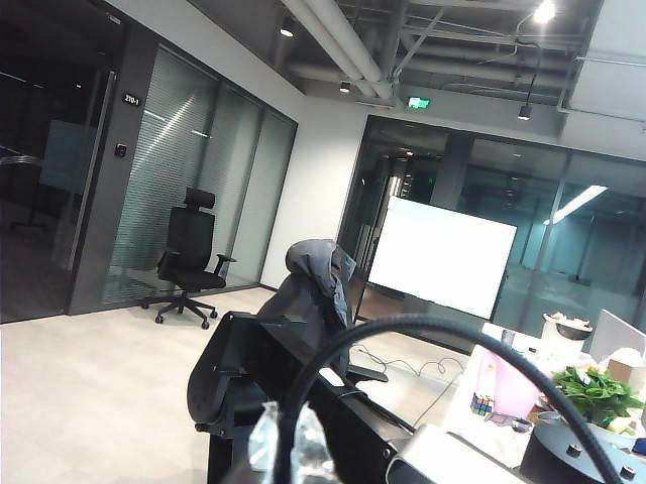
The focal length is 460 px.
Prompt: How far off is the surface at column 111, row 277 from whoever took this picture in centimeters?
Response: 322 cm

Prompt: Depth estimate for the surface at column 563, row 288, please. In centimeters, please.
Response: 401 cm

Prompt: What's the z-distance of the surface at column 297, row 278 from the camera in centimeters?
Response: 151 cm

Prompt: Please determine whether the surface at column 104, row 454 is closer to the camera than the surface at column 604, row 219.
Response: yes

